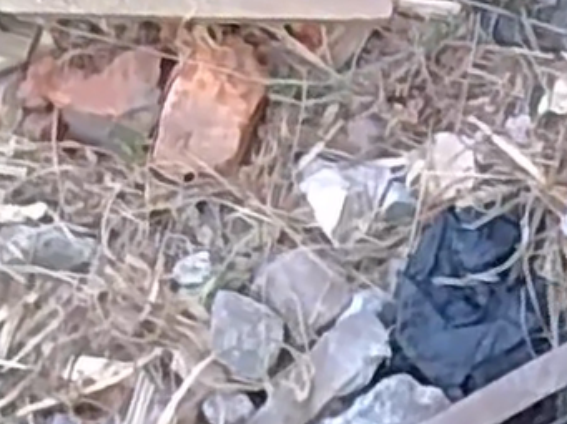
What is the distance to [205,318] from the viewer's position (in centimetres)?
43.8

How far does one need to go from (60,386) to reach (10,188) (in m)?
0.08

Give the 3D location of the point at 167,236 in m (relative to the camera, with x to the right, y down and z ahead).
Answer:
(-0.046, 0.010, 0.441)

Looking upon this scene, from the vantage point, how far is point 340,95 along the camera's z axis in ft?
1.49

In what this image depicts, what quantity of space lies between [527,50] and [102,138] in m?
0.18

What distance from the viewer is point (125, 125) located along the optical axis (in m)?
0.45

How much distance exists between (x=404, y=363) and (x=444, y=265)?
4.1 centimetres

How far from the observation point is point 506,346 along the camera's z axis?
410mm

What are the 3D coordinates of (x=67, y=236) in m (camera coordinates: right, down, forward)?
(-0.086, 0.010, 0.441)

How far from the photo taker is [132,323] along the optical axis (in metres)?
0.42

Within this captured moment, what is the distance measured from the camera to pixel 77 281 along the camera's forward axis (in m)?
0.44

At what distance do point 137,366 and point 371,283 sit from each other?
0.10 m

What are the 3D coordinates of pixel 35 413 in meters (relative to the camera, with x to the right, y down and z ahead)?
(-0.093, 0.075, 0.420)

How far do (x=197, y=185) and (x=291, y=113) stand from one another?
0.05m

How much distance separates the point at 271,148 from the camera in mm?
452

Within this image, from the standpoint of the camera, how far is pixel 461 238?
432 mm

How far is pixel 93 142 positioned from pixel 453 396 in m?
0.18

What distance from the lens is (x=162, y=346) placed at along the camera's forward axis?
1.401 feet
